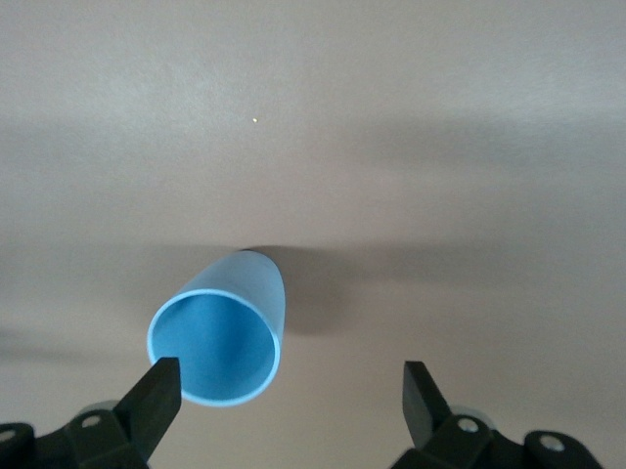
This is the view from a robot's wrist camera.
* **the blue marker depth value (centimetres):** No blue marker in view
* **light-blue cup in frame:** True
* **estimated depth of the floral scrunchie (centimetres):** No floral scrunchie in this image
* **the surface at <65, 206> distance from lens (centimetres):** 30.7
